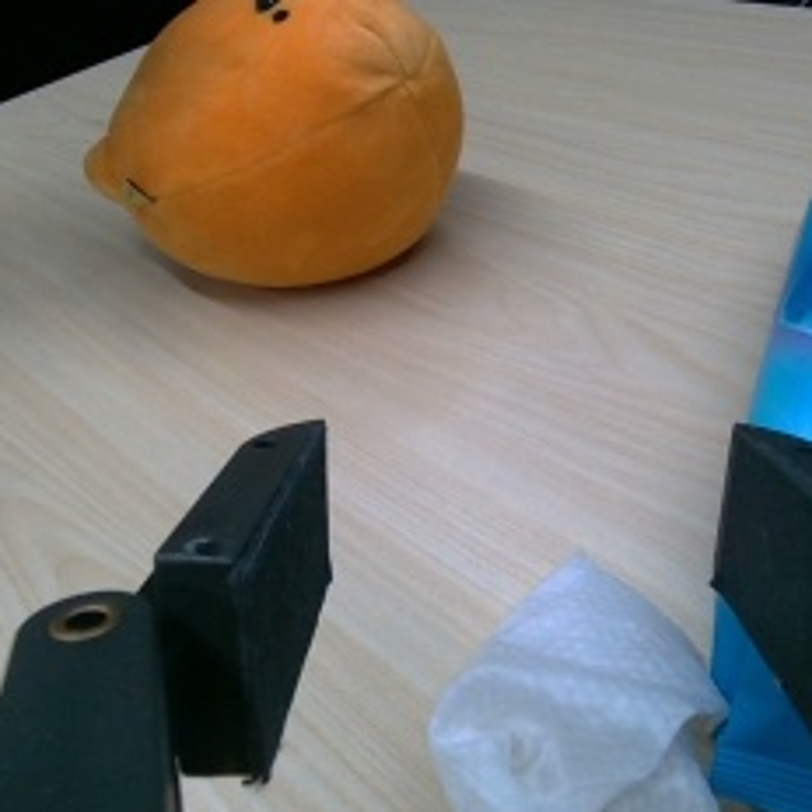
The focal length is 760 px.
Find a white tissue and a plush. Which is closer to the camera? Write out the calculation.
White tissue: pixel (579, 708), depth ≈ 14.2 cm
Plush: pixel (274, 155), depth ≈ 25.7 cm
Depths: 14.2 < 25.7
Closer to the camera: white tissue
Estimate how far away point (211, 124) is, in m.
0.257
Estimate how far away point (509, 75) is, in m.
0.464
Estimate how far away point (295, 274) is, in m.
0.295
